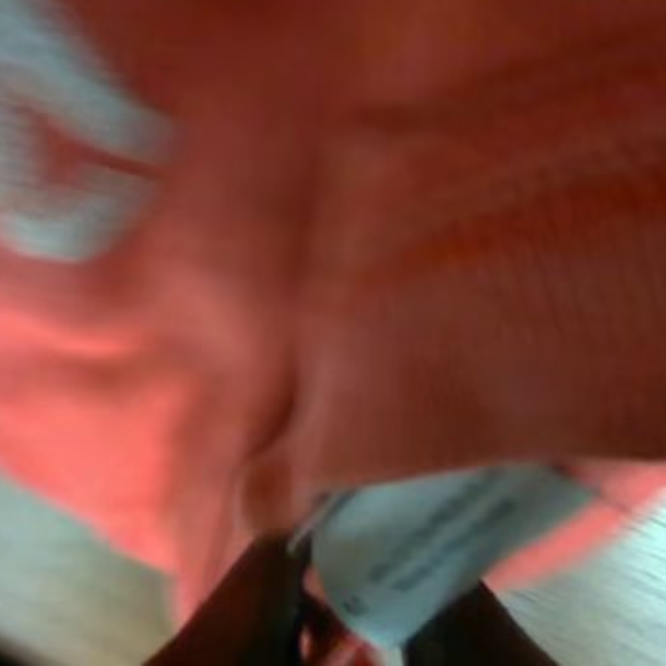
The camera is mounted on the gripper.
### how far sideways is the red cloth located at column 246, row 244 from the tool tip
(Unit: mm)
25 millimeters left.

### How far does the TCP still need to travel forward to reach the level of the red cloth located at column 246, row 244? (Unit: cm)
Looks like 7.3 centimeters.

